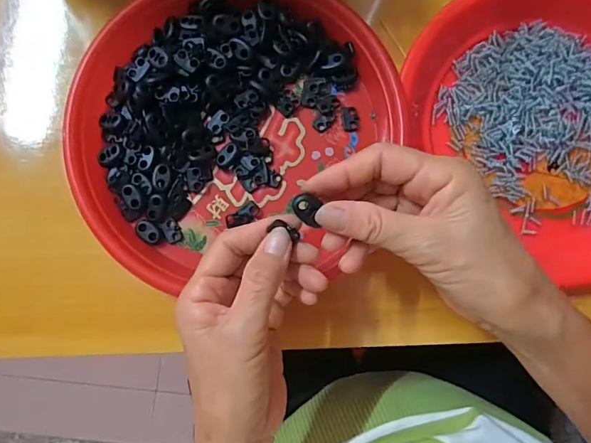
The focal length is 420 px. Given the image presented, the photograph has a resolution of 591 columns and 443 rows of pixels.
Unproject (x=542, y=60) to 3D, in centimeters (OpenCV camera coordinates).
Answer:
(19.1, -12.6, 33.1)

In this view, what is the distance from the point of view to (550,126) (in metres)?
0.329

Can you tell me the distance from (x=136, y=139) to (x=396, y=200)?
19.2cm

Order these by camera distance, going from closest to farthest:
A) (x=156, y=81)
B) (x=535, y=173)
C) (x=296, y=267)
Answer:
(x=296, y=267) → (x=156, y=81) → (x=535, y=173)

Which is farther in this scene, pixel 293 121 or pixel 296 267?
pixel 293 121

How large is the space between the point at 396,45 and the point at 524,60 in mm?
99

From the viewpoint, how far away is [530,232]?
12.95 inches

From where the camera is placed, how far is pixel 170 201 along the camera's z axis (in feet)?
1.033

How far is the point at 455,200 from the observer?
0.217 meters

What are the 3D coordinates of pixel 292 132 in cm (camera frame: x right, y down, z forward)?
(-0.3, -6.9, 32.7)

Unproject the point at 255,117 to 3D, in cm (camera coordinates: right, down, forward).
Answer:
(-3.1, -8.0, 32.4)

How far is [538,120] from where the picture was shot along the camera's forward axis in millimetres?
329

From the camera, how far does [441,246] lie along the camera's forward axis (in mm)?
213

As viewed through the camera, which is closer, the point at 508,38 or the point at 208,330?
the point at 208,330

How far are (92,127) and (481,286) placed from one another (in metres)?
0.280

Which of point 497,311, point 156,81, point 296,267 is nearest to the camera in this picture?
point 497,311

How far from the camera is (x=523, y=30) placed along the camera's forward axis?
1.101 ft

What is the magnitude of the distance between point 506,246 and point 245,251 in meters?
0.138

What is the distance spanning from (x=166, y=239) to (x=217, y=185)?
0.181 feet

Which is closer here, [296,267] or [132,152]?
[296,267]

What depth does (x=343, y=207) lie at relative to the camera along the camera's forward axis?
0.227 metres

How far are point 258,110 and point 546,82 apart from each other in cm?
22.4

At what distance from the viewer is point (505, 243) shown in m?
0.212
